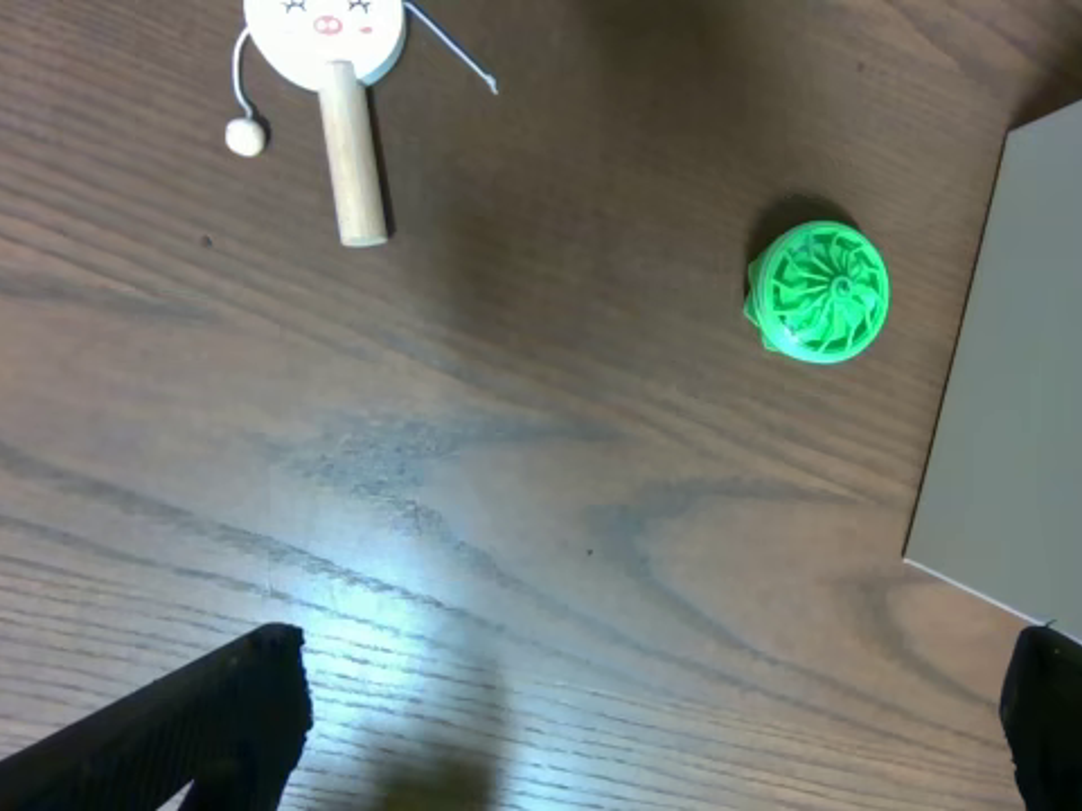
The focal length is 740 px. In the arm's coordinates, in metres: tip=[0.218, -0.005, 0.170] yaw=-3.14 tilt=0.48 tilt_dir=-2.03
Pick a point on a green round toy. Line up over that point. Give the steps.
Green round toy: pixel (817, 302)
Going straight down, the gripper lands at: (533, 480)
Offset right in the image ≈ 0.098 m
Offset up in the image ≈ 0.067 m
Image right, in the arm's axes = (cos(yaw), sin(yaw)) = (cos(-3.14), sin(-3.14)) = (-1.000, -0.002)
Image up, in the arm's axes = (-sin(yaw), cos(yaw)) = (0.002, -1.000)
Move = offset right * image right + offset up * image up = 0.098 * (-1.000, -0.002) + 0.067 * (0.002, -1.000) = (-0.098, -0.067) m
Target = tip + move = (0.218, -0.005) + (-0.098, -0.067) = (0.120, -0.072) m
Length of the move = sqrt((-0.098)^2 + (-0.067)^2) = 0.119 m
Lined up already (within 0.02 m)? 0.119 >= 0.02, so no
